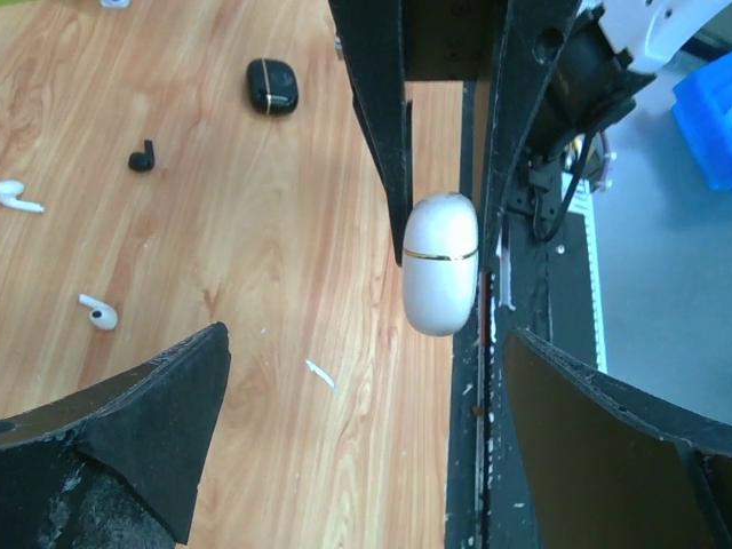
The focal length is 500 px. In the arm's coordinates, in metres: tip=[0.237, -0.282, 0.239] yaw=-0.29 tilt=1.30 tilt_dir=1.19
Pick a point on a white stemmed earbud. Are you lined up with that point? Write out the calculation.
White stemmed earbud: at (6, 189)
Going straight down, the gripper lands at: (268, 421)
Gap right in the image ≈ -0.193 m
Gap up in the image ≈ 0.142 m
Image right, in the arm's axes = (cos(yaw), sin(yaw)) = (cos(-0.29), sin(-0.29)) = (0.958, -0.286)
Image up, in the arm's axes = (-sin(yaw), cos(yaw)) = (0.286, 0.958)
Move = gap right × image right + gap up × image up = -0.193 × (0.958, -0.286) + 0.142 × (0.286, 0.958) = (-0.144, 0.191) m
Goal = tip + move = (0.237, -0.282) + (-0.144, 0.191) = (0.093, -0.091) m
Length of the move = √((-0.144)² + 0.191²) = 0.239 m
Lined up (within 0.02 m)? 0.239 ≥ 0.02, so no
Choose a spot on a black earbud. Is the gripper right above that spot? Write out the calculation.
Black earbud: at (141, 159)
Going straight down, the gripper lands at: (268, 421)
Gap right in the image ≈ -0.115 m
Gap up in the image ≈ 0.186 m
Image right, in the arm's axes = (cos(yaw), sin(yaw)) = (cos(-0.29), sin(-0.29)) = (0.958, -0.286)
Image up, in the arm's axes = (-sin(yaw), cos(yaw)) = (0.286, 0.958)
Move = gap right × image right + gap up × image up = -0.115 × (0.958, -0.286) + 0.186 × (0.286, 0.958) = (-0.057, 0.211) m
Goal = tip + move = (0.237, -0.282) + (-0.057, 0.211) = (0.180, -0.071) m
Length of the move = √((-0.057)² + 0.211²) = 0.219 m
Lined up (within 0.02 m)? 0.219 ≥ 0.02, so no
